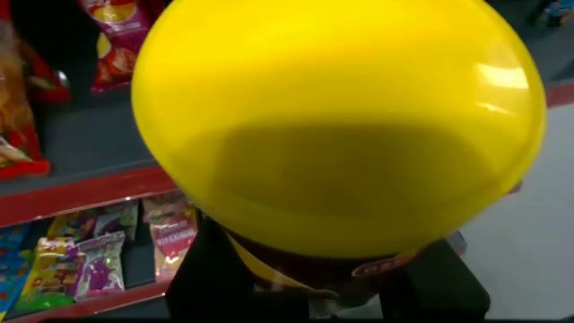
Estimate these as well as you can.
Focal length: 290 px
The depth of the spot at <80, 100> is 46.0 cm.
The camera's distance to the spot at <99, 243> comes out to 69.4 cm.
The depth of the spot at <142, 276> is 68.8 cm.
The distance from the spot at <140, 34> to the spot at <142, 276> is 54.1 cm.
Of the spot at <74, 60> and the spot at <73, 273>, the one nearer the lens is the spot at <74, 60>.
The depth of the spot at <69, 101> is 45.9 cm.
Seen from the camera, the spot at <140, 34> lies at a depth of 43.2 cm.
